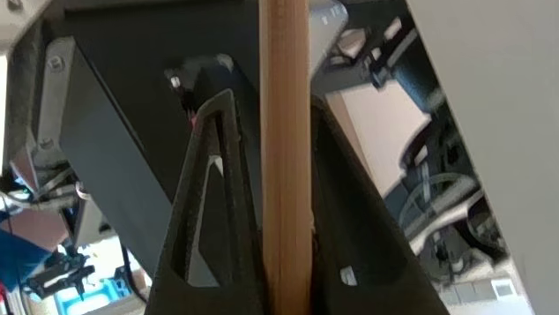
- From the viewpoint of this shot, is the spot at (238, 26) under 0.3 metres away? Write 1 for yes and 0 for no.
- 0
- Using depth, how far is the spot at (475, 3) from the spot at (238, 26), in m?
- 0.291 metres
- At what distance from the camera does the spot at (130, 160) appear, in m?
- 0.353 metres
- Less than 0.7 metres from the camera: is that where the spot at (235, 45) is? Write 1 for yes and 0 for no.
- 1
